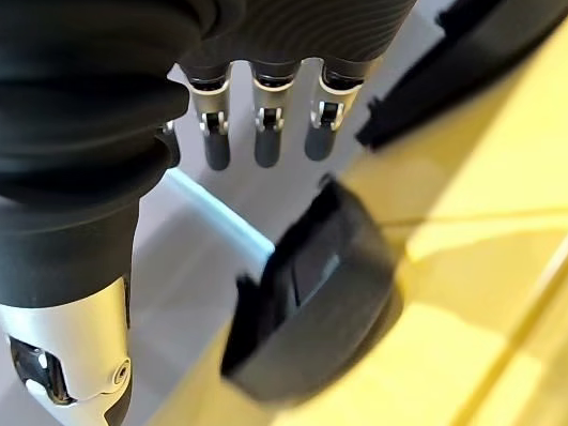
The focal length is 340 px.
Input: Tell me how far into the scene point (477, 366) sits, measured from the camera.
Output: 13.8 cm
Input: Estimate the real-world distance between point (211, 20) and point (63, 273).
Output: 5.8 cm
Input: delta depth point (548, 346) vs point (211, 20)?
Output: 6.7 cm
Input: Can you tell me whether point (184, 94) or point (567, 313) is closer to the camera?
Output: point (184, 94)
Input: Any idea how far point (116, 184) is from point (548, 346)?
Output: 15.1 cm
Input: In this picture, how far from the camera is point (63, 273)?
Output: 6.7 cm
